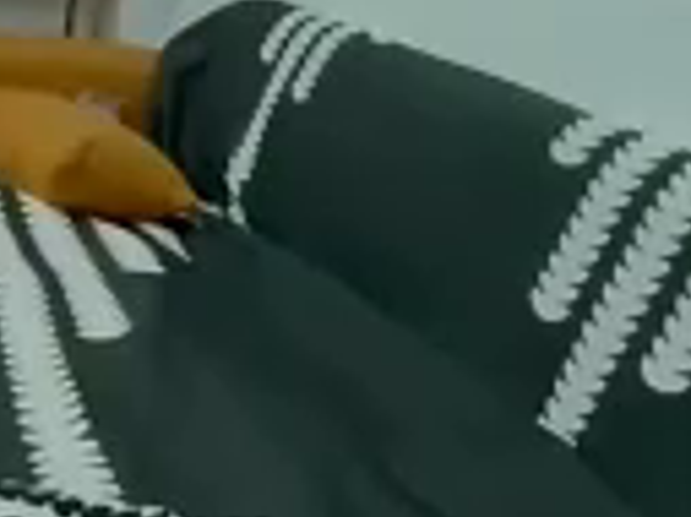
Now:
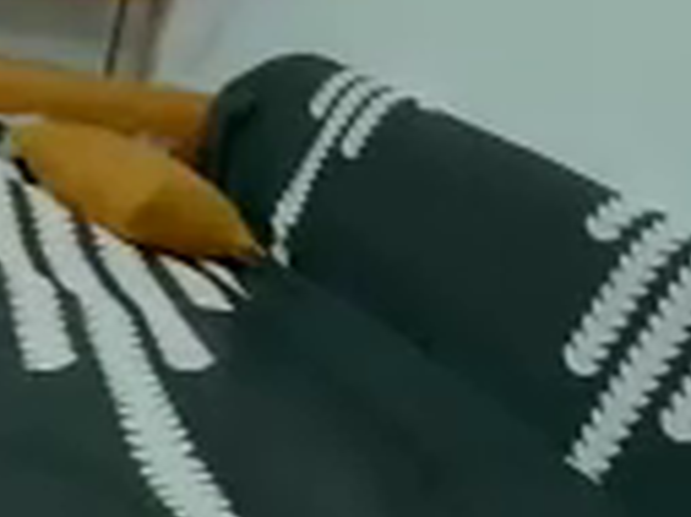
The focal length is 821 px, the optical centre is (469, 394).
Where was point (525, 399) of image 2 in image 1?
[489, 355]
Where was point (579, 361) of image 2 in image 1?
[547, 306]
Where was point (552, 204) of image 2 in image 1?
[514, 131]
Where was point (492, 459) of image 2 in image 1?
[454, 426]
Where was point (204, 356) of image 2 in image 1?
[121, 323]
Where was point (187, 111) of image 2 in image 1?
[133, 68]
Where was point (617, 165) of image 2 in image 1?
[584, 84]
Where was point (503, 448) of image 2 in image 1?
[466, 413]
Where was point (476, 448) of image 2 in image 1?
[437, 414]
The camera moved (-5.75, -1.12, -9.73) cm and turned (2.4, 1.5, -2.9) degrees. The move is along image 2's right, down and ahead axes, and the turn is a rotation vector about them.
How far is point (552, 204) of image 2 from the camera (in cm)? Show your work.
In image 1: (514, 131)
Lens distortion: too large to triangulate
Depth by eye ~ 86.4 cm
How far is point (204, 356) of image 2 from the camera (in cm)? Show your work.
In image 1: (121, 323)
Lens distortion: too large to triangulate
Depth by eye ~ 76.6 cm
